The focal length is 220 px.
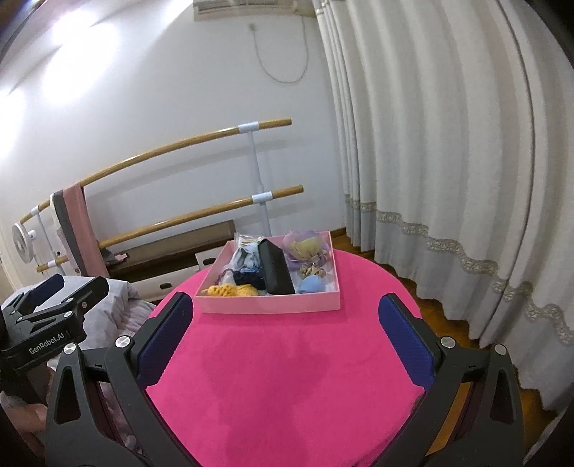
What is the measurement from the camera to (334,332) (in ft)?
1.10

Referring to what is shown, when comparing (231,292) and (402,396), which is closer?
(402,396)

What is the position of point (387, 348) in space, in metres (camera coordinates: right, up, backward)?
(0.158, -0.180, -0.282)

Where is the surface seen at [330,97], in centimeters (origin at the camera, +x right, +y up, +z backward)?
(41.1, 120.2, -169.6)

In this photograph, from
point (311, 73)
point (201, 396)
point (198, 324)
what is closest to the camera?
point (201, 396)

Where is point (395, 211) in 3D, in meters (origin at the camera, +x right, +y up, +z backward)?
(0.718, 0.136, -1.307)

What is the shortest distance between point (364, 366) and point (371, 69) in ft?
4.87

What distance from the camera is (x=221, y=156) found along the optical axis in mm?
1566

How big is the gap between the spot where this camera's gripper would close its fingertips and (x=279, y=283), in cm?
27.8

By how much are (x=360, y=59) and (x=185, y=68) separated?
1.29 meters

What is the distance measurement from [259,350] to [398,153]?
1302mm

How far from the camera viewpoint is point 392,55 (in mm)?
793

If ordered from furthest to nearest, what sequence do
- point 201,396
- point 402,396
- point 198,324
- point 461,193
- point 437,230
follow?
1. point 437,230
2. point 461,193
3. point 198,324
4. point 201,396
5. point 402,396

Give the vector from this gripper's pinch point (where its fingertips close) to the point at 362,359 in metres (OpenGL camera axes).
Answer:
(0.114, -0.152, -0.147)

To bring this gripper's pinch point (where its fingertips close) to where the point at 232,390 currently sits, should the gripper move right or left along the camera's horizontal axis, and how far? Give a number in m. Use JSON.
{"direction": "left", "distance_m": 0.077}

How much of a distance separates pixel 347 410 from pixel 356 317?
17.2 cm

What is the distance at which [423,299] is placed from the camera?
3.796 ft

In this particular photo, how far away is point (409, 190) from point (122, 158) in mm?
1968

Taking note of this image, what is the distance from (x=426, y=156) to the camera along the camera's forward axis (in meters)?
0.93

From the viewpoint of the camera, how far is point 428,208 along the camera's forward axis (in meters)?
0.99

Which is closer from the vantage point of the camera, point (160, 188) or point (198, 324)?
point (198, 324)

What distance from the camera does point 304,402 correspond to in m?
0.23

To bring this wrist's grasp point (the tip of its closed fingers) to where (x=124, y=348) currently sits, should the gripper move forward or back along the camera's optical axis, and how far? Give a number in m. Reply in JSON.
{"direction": "back", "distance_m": 0.067}

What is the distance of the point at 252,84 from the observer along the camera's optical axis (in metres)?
1.45

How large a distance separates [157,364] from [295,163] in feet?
6.07

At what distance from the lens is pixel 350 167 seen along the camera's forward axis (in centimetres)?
159.7

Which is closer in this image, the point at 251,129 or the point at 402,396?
the point at 402,396
